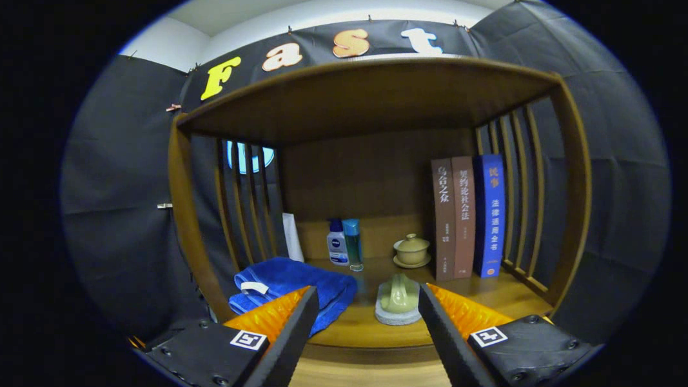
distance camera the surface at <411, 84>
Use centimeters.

Approx. 22.3 centimeters

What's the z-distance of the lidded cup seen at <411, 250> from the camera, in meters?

Approx. 0.420 meters

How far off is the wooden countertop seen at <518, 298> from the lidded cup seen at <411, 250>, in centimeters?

Approx. 25.5 centimeters

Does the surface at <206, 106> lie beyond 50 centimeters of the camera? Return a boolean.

False

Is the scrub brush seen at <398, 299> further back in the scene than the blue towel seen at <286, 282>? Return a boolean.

False

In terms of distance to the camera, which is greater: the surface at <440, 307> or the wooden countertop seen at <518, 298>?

The wooden countertop seen at <518, 298>

